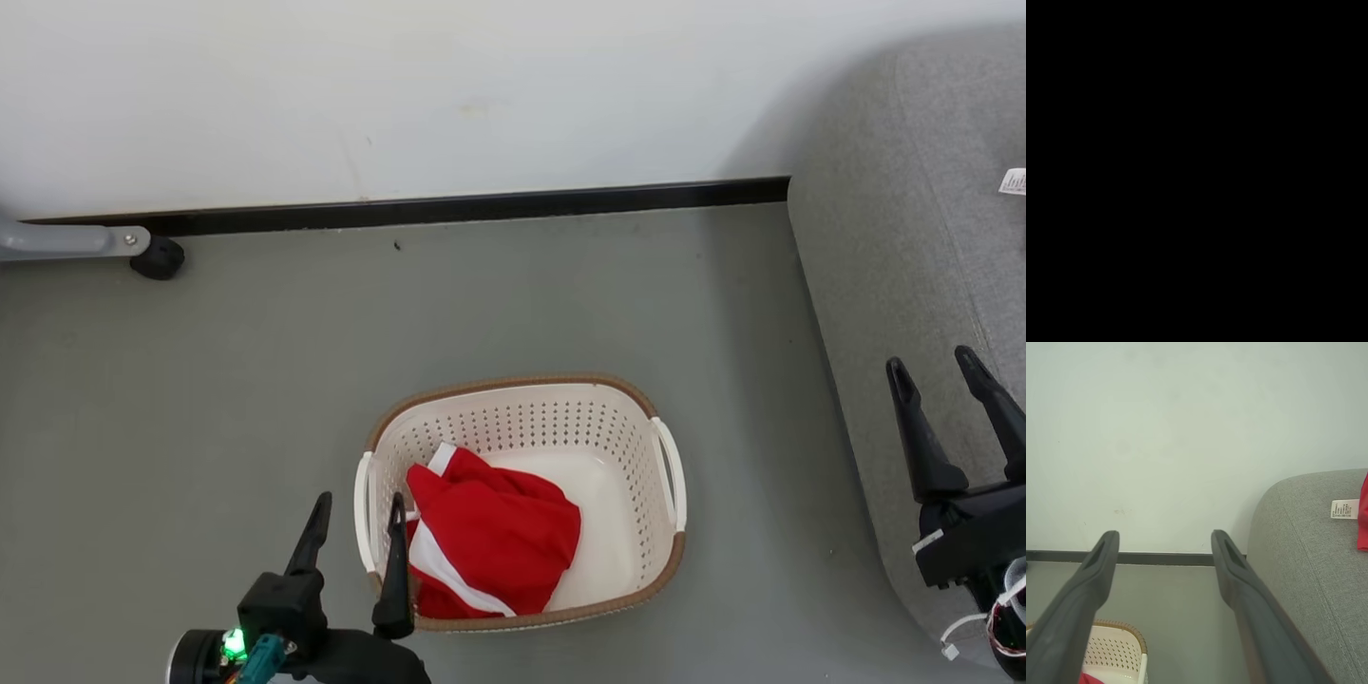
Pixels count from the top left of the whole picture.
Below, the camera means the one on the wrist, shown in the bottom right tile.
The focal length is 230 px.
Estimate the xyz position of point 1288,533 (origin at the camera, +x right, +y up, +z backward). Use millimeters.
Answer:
(135, -31, -358)

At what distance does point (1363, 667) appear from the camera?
0.189m

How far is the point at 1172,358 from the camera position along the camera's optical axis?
0.461 metres

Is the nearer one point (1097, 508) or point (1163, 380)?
point (1163, 380)

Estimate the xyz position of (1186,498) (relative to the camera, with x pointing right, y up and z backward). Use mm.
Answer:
(-28, 39, -615)

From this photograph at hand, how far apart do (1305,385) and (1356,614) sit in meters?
0.413

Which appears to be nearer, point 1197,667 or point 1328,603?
point 1328,603

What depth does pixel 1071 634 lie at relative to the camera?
0.061 meters

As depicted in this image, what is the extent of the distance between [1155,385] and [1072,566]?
630 millimetres

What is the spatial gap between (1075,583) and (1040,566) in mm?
889

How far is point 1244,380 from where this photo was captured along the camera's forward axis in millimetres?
469

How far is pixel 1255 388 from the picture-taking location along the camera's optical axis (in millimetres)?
474

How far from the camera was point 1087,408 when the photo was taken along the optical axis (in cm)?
52.2

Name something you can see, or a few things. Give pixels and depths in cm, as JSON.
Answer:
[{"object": "grey seat", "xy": [1344, 598], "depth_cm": 23.9}, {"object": "cream basket", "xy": [1117, 646], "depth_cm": 44.2}]

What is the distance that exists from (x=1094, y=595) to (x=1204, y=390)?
0.492 m

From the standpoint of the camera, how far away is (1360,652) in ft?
0.651

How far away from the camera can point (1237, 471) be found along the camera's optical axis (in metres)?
0.563

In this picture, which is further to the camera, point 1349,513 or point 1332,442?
point 1332,442
